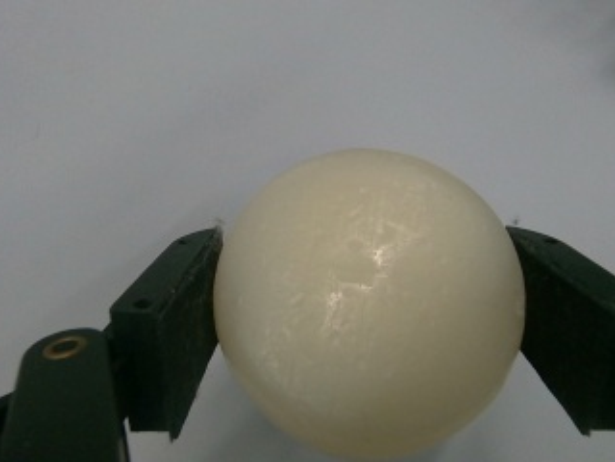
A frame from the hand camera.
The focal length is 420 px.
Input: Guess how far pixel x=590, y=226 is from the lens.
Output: 15.9 centimetres
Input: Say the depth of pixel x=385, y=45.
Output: 20.0 centimetres
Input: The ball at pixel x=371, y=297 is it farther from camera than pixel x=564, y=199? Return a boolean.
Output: False
